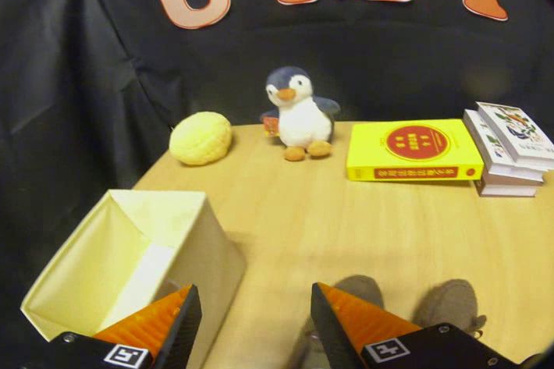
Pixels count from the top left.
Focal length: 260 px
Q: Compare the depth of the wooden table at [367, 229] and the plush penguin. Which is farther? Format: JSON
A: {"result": "plush penguin"}
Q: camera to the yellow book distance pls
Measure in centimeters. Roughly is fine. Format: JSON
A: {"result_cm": 40}
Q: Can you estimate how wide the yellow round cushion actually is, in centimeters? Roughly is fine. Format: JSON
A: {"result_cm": 16}
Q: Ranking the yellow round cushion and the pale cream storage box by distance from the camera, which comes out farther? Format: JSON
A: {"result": "yellow round cushion"}
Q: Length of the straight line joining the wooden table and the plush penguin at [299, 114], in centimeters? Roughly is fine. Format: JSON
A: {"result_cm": 31}
